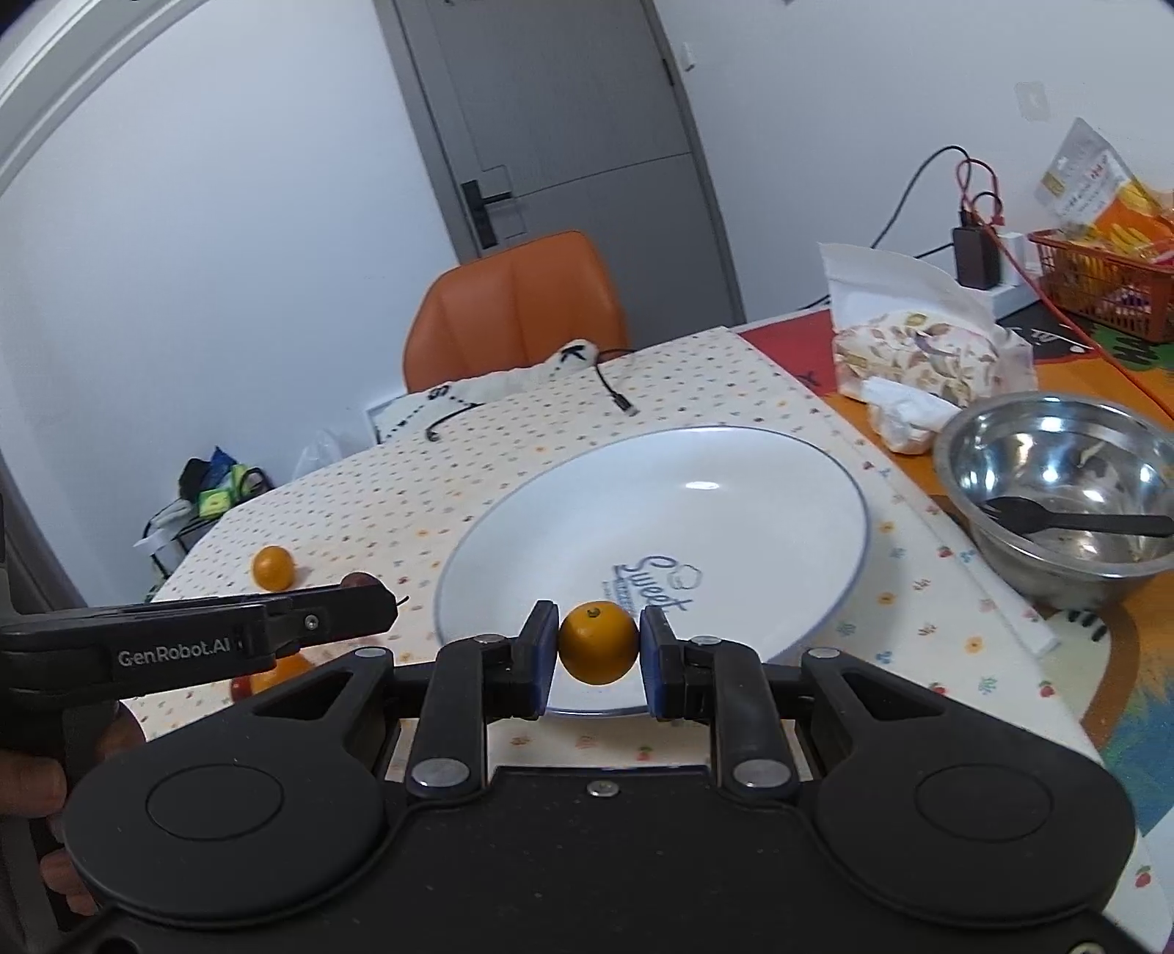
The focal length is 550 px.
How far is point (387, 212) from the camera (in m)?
1.527
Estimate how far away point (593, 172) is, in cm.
157.1
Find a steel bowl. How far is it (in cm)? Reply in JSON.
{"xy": [1065, 452], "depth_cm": 20.4}
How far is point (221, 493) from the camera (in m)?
1.641
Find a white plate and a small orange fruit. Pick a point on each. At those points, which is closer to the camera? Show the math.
White plate: at (735, 528), depth ≈ 28.1 cm
Small orange fruit: at (596, 637), depth ≈ 12.1 cm
Compare the depths: 12.1 < 28.1
Closer: small orange fruit
